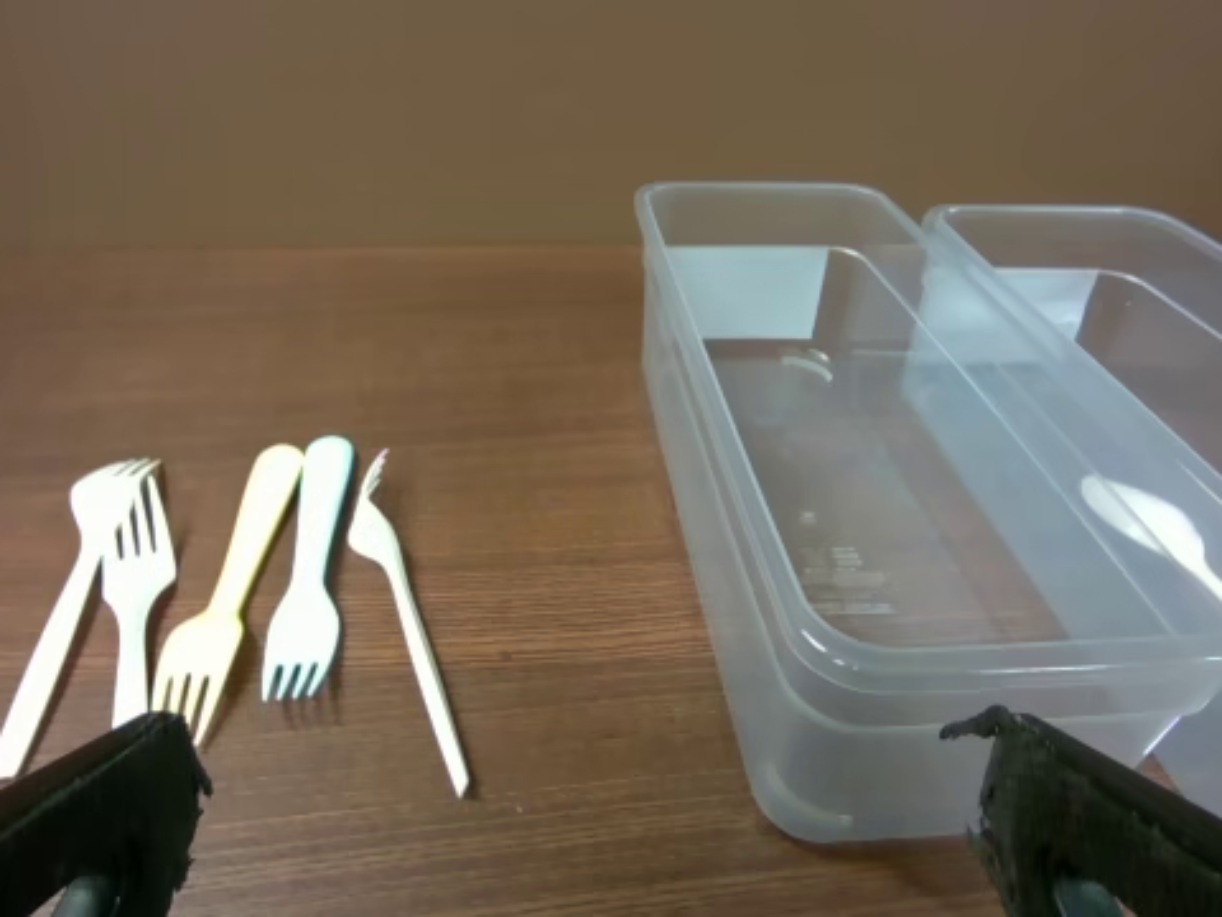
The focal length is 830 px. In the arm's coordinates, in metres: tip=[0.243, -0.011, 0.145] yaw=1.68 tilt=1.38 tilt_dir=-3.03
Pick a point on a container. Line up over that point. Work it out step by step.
Container: pixel (925, 584)
Going straight down, the gripper lands: below the image
Error right in the image ≈ 0.141 m
Error up in the image ≈ 0.187 m
Image right, in the arm's axes = (cos(yaw), sin(yaw)) = (cos(1.68), sin(1.68)) = (-0.109, 0.994)
Image up, in the arm's axes = (-sin(yaw), cos(yaw)) = (-0.994, -0.109)
Move = error right * image right + error up * image up = 0.141 * (-0.109, 0.994) + 0.187 * (-0.994, -0.109) = (-0.201, 0.120) m
Target = tip + move = (0.243, -0.011) + (-0.201, 0.120) = (0.042, 0.109) m
Length of the move = sqrt((-0.201)^2 + 0.120^2) = 0.234 m
Already lined up (within 0.02 m)? 0.234 >= 0.02, so no
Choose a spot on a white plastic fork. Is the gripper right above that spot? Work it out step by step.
White plastic fork: pixel (301, 638)
Going straight down, the gripper lands: below the image
Error right in the image ≈ -0.102 m
Error up in the image ≈ 0.144 m
Image right, in the arm's axes = (cos(yaw), sin(yaw)) = (cos(1.68), sin(1.68)) = (-0.109, 0.994)
Image up, in the arm's axes = (-sin(yaw), cos(yaw)) = (-0.994, -0.109)
Move = error right * image right + error up * image up = -0.102 * (-0.109, 0.994) + 0.144 * (-0.994, -0.109) = (-0.132, -0.117) m
Target = tip + move = (0.243, -0.011) + (-0.132, -0.117) = (0.111, -0.128) m
Length of the move = sqrt((-0.132)^2 + (-0.117)^2) = 0.176 m
Lined up (within 0.02 m)? 0.176 >= 0.02, so no
